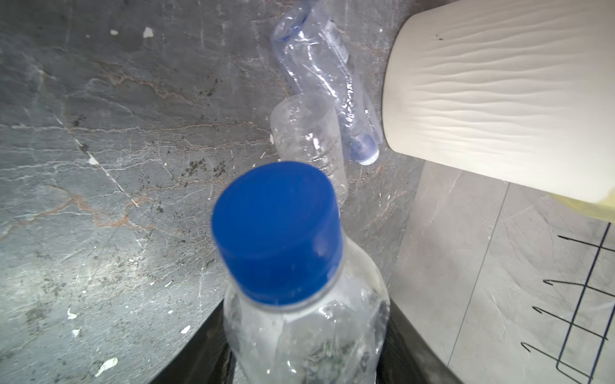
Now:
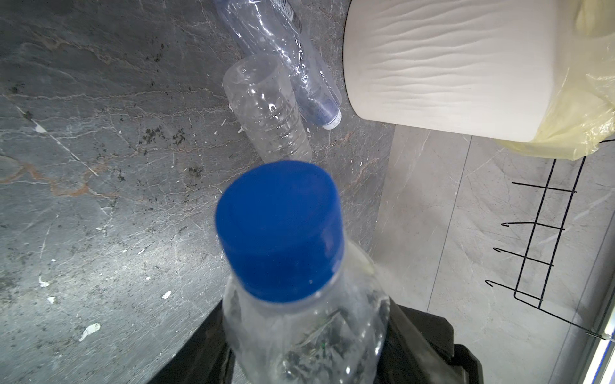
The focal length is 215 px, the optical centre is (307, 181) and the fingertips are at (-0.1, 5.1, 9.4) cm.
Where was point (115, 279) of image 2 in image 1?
[139, 312]
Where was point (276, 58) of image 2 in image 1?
[326, 99]
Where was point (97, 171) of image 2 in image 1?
[138, 202]
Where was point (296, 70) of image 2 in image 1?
[342, 109]
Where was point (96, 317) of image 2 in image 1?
[115, 351]
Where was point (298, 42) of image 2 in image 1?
[349, 83]
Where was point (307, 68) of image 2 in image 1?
[354, 108]
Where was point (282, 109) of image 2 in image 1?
[329, 151]
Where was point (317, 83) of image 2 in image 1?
[362, 122]
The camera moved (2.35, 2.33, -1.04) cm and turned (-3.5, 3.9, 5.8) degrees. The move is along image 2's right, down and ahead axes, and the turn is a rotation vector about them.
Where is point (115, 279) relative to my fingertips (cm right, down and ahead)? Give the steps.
Match in image 1: (139, 312)
Lens distortion: small
Corrected for the turn = (139, 312) rotated by (3.5, -3.9, -5.8) degrees = (135, 318)
Disparity in y = 318 - 279 = 39 px
Pixels from centre = 318 - 181 = 137 px
Depth = (focal length * move down - pixels from centre * move ahead) / disparity = (215 * 2.33 - 137 * (-1.04)) / 39 = (500.95 - (-142.48)) / 39 = 643.43 / 39 = 16.5 cm
Right of the camera ~ -14.8 cm
Down from the camera ~ 7.0 cm
Offset = (right, down, depth) - fingertips = (-14.8, 7.0, 16.5) - (-0.1, 5.1, 9.4) = (-14.7, 1.9, 7.1) cm
Between the fingers? no
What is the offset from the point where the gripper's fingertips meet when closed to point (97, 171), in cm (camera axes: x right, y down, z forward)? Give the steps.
Match in image 1: (138, 202)
Lens distortion: small
Corrected for the turn = (138, 202) rotated by (3.5, -3.9, -5.8) degrees = (117, 208)
Disparity in y = 208 - 171 = 37 px
Pixels from centre = 208 - 181 = 27 px
Depth = (focal length * move down - pixels from centre * move ahead) / disparity = (215 * 2.33 - 27 * (-1.04)) / 37 = (500.95 - (-28.08)) / 37 = 529.03 / 37 = 14.3 cm
Right of the camera = (x - centre x) * depth / focal length = (97 - 307) * 14.3 / 215 = -14.0 cm
Down from the camera = (y - centre y) * depth / focal length = (171 - 181) * 14.3 / 215 = -0.7 cm
Offset = (right, down, depth) - fingertips = (-14.0, -0.7, 14.3) - (-0.1, 5.1, 9.4) = (-13.9, -5.8, 4.9) cm
Between the fingers? no
